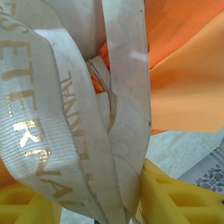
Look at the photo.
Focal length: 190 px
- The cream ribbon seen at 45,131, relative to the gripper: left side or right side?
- Left, judging by the image.
